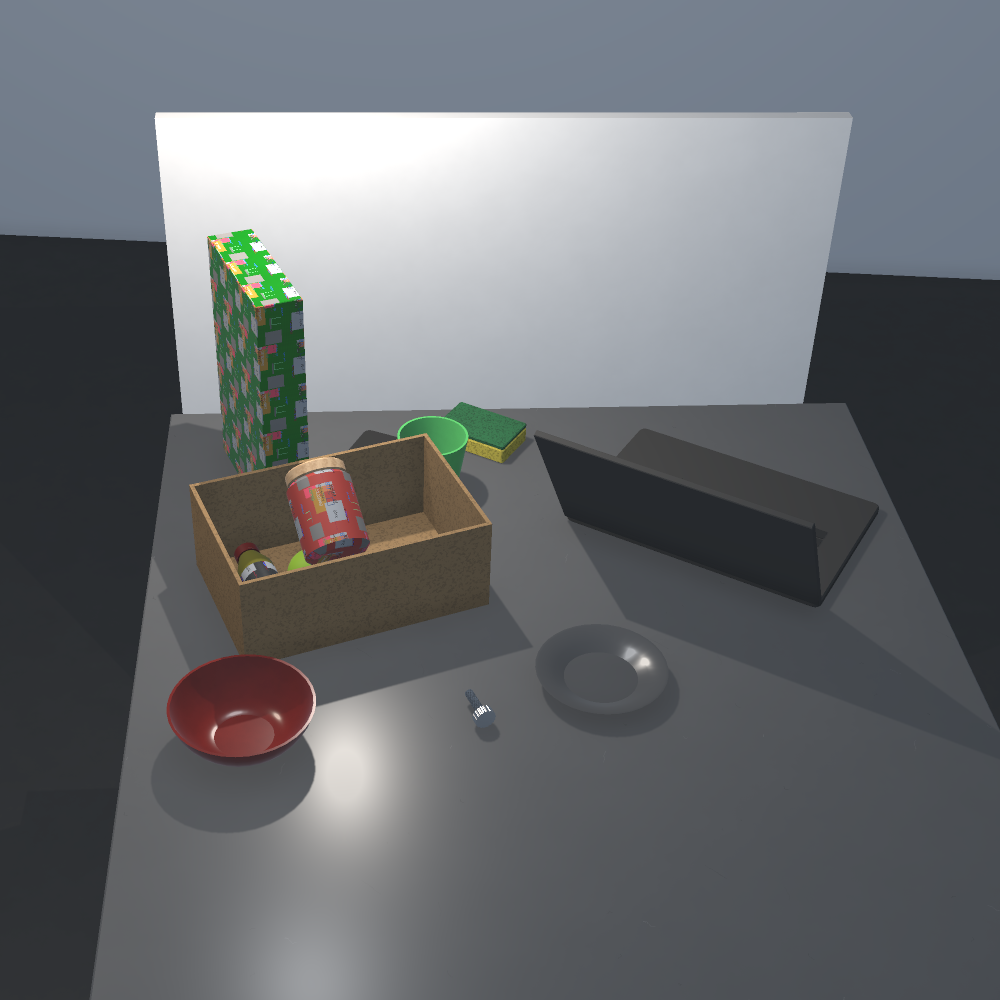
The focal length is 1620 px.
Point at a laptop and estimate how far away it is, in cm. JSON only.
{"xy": [711, 514], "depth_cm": 184.5}
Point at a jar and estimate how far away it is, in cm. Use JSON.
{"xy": [326, 510], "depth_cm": 183.1}
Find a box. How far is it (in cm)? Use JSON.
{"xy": [258, 354], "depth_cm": 188.2}
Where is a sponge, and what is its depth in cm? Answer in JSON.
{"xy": [489, 431], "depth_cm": 217.5}
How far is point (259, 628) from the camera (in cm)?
179.9
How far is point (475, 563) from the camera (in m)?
1.882
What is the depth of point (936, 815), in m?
1.681
